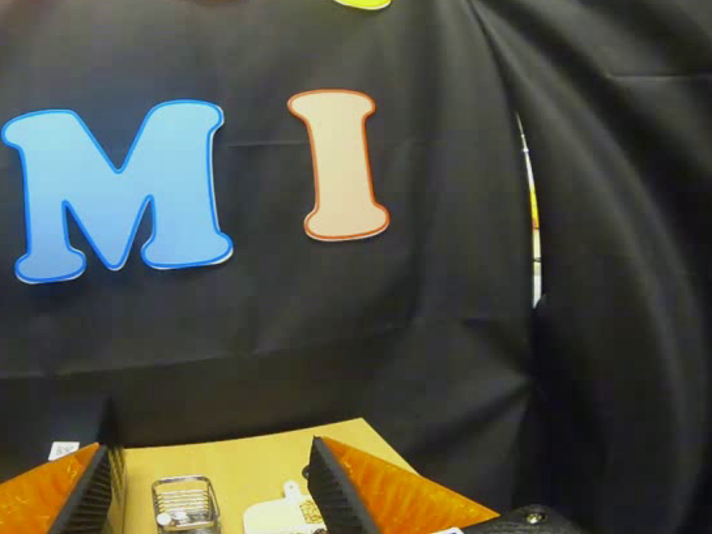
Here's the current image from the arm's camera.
Operator: Given pixel column 508, row 170 and pixel column 94, row 355, return the one farther from the camera.
Robot: Pixel column 508, row 170
Operator: Pixel column 301, row 400: less than 400 mm from camera? (Y/N)
Robot: N
Operator: Which of the two, pixel column 136, row 443 or pixel column 55, row 154, is further from the camera?
Robot: Pixel column 136, row 443
Operator: From pixel column 308, row 114, how far is pixel column 136, row 443 (millimetres)?
Robot: 698 mm
